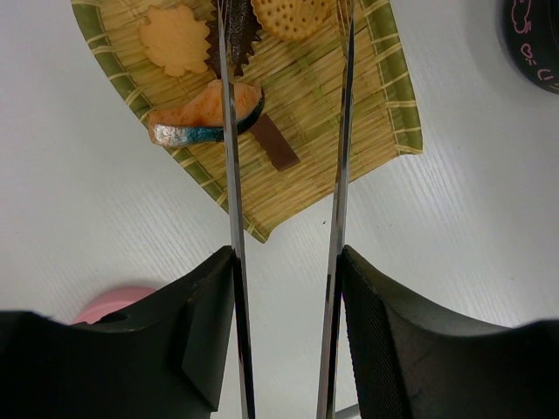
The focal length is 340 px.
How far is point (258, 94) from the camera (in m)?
0.223
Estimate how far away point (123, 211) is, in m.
0.260
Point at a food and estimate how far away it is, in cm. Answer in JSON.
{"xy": [173, 37], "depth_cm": 20.6}
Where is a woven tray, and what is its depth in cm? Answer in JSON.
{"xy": [300, 73], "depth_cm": 22.5}
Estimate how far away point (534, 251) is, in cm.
27.2
